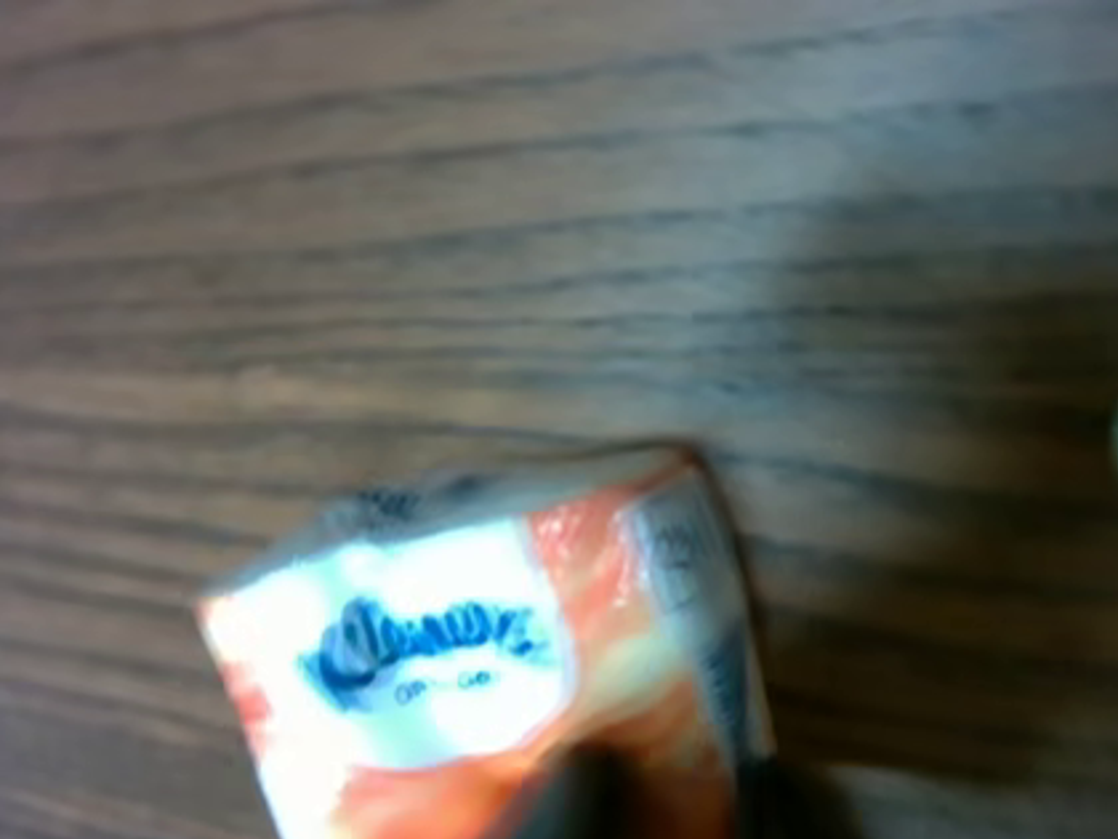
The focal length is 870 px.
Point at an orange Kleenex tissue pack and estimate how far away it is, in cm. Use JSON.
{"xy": [488, 627], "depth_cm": 8.7}
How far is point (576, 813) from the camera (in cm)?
7.8
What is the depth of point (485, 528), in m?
0.087
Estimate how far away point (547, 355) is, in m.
0.102
